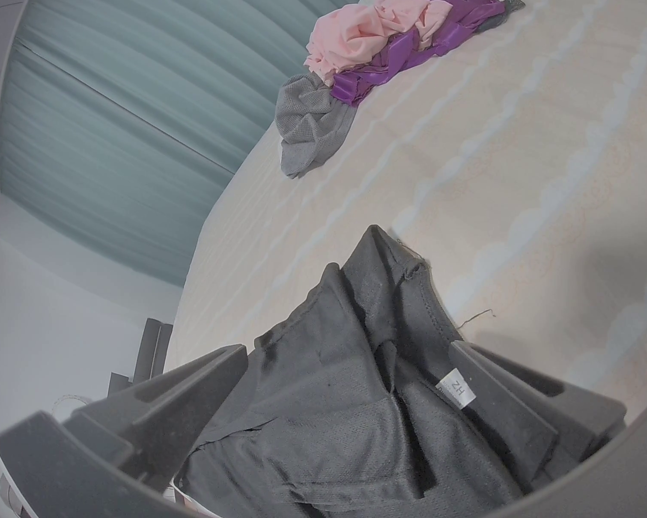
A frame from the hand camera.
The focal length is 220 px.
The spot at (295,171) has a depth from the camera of 0.341 m.
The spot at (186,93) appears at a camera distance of 1.089 m.
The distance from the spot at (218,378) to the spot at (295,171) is 0.324 m.
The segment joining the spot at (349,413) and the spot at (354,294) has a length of 0.083 m.
